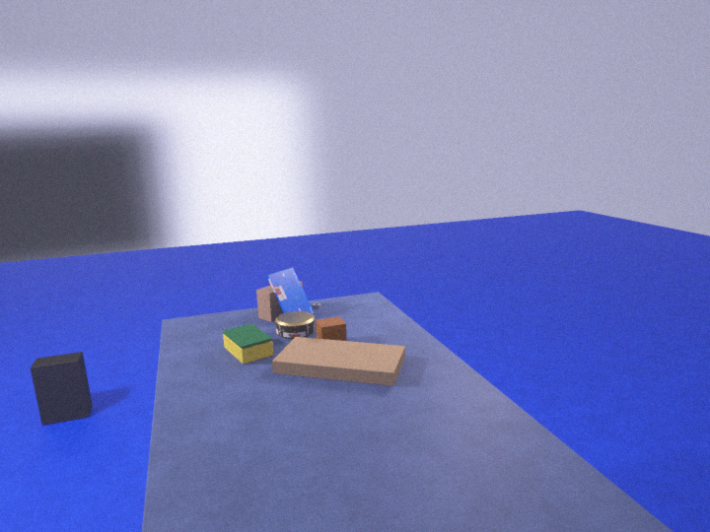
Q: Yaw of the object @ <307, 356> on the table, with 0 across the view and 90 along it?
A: about 15 deg
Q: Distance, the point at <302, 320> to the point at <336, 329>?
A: about 9.9 cm
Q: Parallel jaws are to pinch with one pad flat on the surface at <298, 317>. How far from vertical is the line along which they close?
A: about 1 deg
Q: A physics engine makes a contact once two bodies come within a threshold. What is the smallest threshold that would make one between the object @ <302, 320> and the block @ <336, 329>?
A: about 3.2 cm
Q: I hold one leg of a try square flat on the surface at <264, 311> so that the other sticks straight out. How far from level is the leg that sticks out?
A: about 0 deg
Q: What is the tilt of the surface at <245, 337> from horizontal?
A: about 0 deg
